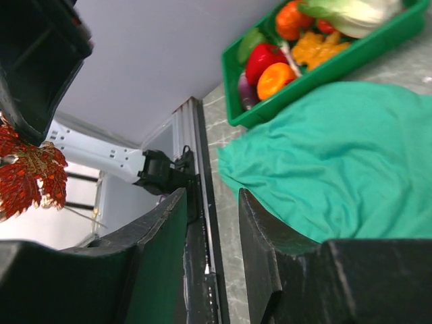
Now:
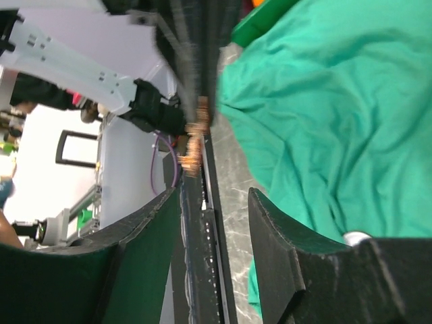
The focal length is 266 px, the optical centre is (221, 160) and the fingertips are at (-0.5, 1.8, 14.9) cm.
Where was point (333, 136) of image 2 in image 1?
[326, 224]
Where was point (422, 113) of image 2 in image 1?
[397, 216]
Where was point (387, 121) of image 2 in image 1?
[371, 218]
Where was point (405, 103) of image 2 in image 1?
[384, 206]
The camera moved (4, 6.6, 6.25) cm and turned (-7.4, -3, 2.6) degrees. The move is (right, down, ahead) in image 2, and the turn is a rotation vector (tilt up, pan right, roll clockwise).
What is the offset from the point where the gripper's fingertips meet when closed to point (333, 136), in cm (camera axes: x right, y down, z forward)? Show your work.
Match in image 1: (326, 224)
Lens distortion: small
With the camera's turn undone = (326, 224) rotated by (7.4, 3, -2.6) degrees = (342, 184)
Disparity in y = 184 − 136 = 48 px
Pixels from centre = 184 − 160 = 24 px
Depth = (focal length × move down − pixels from centre × move ahead) ÷ disparity = (266 × 6.6 − 24 × 6.25) ÷ 48 = (1755.6 − 150) ÷ 48 = 1605.6 ÷ 48 = 33.4 cm
Right of the camera = (x − centre x) × depth ÷ focal length = (333 − 221) × 33.4 ÷ 266 = 14.1 cm
Down from the camera = (y − centre y) × depth ÷ focal length = (136 − 160) × 33.4 ÷ 266 = -3.0 cm
From the fingertips = (right, down, depth) − fingertips = (14.1, -3.0, 33.4) − (-0.5, 1.8, 14.9) = (14.6, -4.8, 18.5) cm
Between the fingers? no
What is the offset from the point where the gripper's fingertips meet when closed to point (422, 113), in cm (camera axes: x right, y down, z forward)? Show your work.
Match in image 1: (397, 216)
Lens distortion: small
With the camera's turn undone = (397, 216) rotated by (7.4, 3, -2.6) degrees = (416, 174)
Disparity in y = 174 − 113 = 61 px
Pixels from centre = 174 − 160 = 14 px
Depth = (focal length × move down − pixels from centre × move ahead) ÷ disparity = (266 × 6.6 − 14 × 6.25) ÷ 61 = (1755.6 − 87.5) ÷ 61 = 1668.1 ÷ 61 = 27.3 cm
Right of the camera ≈ 20.9 cm
Down from the camera ≈ -5.0 cm
From the fingertips = (right, down, depth) − fingertips = (20.9, -5.0, 27.3) − (-0.5, 1.8, 14.9) = (21.4, -6.8, 12.4) cm
Between the fingers? no
